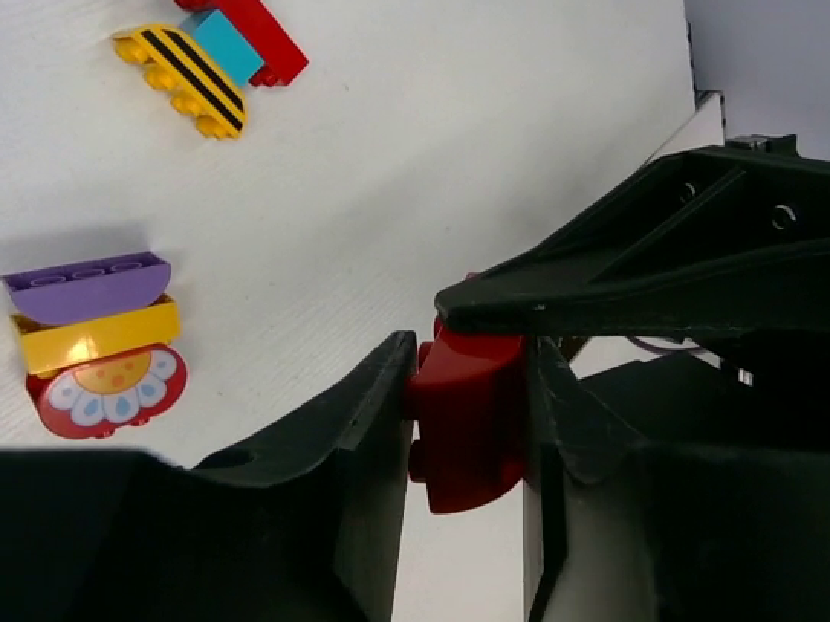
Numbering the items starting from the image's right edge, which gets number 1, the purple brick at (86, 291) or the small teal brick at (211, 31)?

The small teal brick.

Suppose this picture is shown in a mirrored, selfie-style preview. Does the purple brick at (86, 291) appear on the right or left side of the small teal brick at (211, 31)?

Right.

